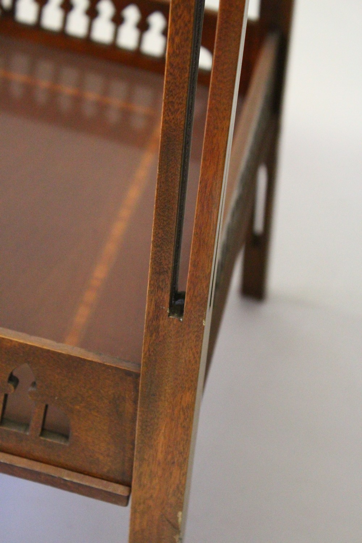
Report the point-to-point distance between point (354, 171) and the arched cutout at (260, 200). The segment joining point (354, 171) and the arched cutout at (260, 200) has a length of 36.3 cm.
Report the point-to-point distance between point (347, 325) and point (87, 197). The segment joining point (347, 325) and point (87, 197) has a length of 36.2 cm.
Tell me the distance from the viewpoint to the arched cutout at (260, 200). The photo places the arched cutout at (260, 200) at a depth of 105.1 cm.
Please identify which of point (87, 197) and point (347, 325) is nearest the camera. Of the two, point (87, 197) and point (347, 325), the one nearest the camera is point (87, 197).
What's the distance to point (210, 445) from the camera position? Point (210, 445) has a depth from the camera of 94.6 cm.
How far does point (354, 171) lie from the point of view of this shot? The camera is separated from point (354, 171) by 138.4 cm.
